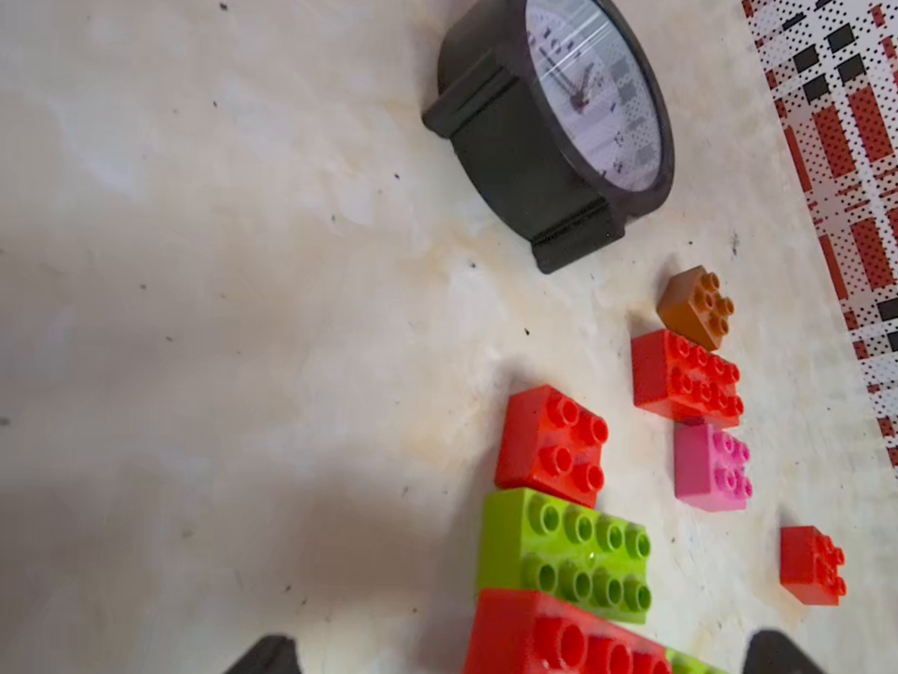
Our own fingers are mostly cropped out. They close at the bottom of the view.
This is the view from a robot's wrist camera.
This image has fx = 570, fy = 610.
the small red block seen at 810,559 lateral offset from jaws (millimeters; count right as positive)	161
EE vertical move in image to aim at the black round clock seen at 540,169	up
left/right shift for the black round clock (millimeters; count right as positive)	8
the small red block seen at 810,559 offset from the gripper tips along pointing direction (millimeters)	166
